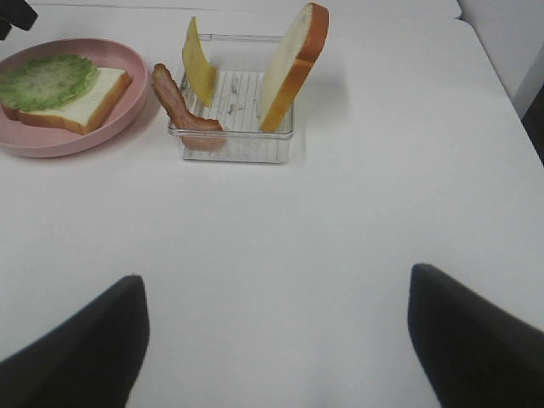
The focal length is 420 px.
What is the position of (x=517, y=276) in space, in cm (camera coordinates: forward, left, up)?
(38.8, -22.1, -8.0)

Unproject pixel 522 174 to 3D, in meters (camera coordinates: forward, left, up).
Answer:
(0.469, -0.273, 0.015)

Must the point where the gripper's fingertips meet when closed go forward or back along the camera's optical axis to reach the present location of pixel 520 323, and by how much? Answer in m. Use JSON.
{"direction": "back", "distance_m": 0.034}

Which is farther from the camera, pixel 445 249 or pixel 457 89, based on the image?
pixel 457 89

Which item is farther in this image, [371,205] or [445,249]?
[371,205]

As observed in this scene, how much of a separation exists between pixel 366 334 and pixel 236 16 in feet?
1.729

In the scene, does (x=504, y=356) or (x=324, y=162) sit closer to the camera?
(x=504, y=356)

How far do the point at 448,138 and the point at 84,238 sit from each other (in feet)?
1.358

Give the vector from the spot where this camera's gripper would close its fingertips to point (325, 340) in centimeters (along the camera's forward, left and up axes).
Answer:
(22.8, -4.3, -9.3)

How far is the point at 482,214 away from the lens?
43.3 cm

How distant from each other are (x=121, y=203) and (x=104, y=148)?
0.287ft

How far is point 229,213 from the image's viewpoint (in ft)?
1.416

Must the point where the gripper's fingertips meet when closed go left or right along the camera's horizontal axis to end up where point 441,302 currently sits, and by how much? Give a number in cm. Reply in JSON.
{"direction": "right", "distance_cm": 3.9}

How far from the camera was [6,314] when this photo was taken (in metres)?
0.361

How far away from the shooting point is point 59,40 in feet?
1.887

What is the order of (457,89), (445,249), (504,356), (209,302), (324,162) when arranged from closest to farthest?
(504,356), (209,302), (445,249), (324,162), (457,89)

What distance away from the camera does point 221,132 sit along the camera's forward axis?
44.7cm

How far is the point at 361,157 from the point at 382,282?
0.157 metres

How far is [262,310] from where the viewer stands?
0.365m

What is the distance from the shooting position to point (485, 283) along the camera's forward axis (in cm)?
38.3

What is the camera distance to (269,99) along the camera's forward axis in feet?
1.597

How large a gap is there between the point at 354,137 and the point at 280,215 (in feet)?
0.482

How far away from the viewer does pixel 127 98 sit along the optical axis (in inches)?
21.19

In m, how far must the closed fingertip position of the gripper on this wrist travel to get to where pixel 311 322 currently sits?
0.253

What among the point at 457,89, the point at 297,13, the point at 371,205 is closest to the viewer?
the point at 371,205

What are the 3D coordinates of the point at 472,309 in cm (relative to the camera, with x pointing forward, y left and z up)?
(9.1, -4.2, -2.6)

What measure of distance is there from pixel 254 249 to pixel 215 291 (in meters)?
0.054
